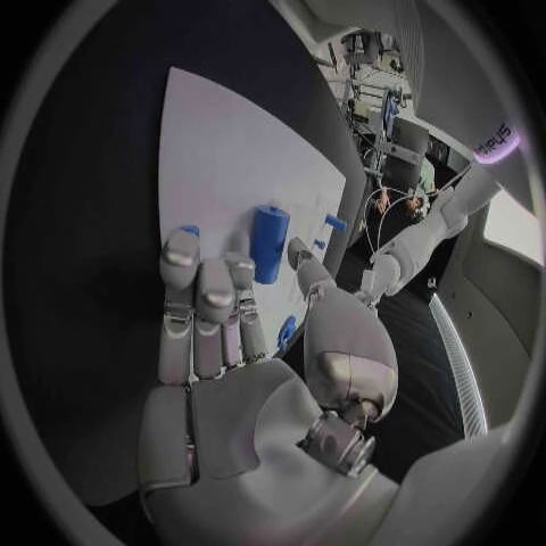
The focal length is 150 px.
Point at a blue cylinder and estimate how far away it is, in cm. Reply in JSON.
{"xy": [270, 230], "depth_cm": 13.1}
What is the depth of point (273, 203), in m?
0.16
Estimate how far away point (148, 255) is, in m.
0.09
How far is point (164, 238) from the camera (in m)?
0.09
